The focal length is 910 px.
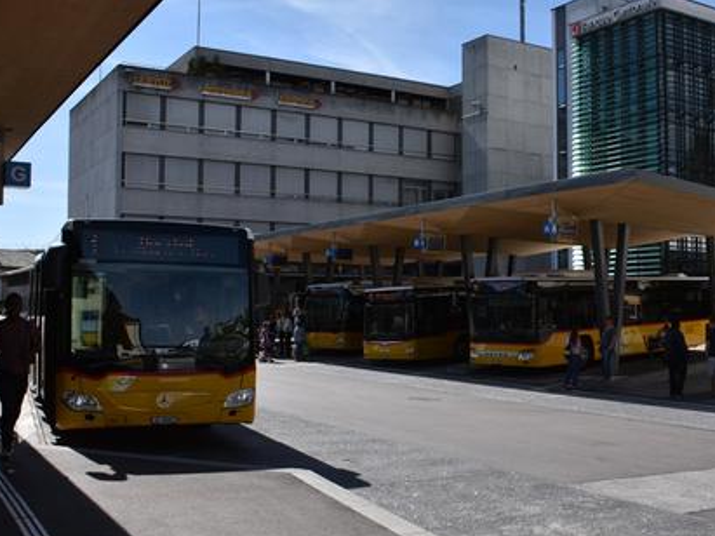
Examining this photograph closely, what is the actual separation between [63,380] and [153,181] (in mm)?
47317

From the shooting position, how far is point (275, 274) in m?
51.2

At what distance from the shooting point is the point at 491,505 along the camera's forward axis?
849 centimetres

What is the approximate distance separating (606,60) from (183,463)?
1704 inches

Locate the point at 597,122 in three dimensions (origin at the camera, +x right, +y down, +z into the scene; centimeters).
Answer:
(1317, -798, 4930)

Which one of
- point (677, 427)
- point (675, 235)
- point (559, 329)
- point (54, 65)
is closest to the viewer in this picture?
point (54, 65)

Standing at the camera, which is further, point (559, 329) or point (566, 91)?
point (566, 91)

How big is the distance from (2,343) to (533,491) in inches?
238

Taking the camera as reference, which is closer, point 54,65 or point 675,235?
point 54,65

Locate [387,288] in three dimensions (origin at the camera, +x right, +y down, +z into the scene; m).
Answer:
(1.05, 0.71, 32.15)

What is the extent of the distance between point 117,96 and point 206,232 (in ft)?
153

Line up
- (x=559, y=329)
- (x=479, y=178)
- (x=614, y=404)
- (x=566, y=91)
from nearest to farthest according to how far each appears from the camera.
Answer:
(x=614, y=404) → (x=559, y=329) → (x=566, y=91) → (x=479, y=178)

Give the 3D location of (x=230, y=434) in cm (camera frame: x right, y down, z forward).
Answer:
(-186, 244, 1348)

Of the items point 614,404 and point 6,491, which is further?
point 614,404

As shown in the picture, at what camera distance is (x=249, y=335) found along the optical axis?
1199 centimetres

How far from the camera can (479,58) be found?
6532 centimetres

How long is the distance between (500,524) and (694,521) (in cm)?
175

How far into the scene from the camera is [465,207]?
27.8 metres

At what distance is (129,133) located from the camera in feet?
185

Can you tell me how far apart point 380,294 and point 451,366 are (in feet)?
11.7

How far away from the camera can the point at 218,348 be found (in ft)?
38.4

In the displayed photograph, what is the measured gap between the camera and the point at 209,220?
5893 cm

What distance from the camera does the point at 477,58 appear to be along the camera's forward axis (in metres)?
65.5
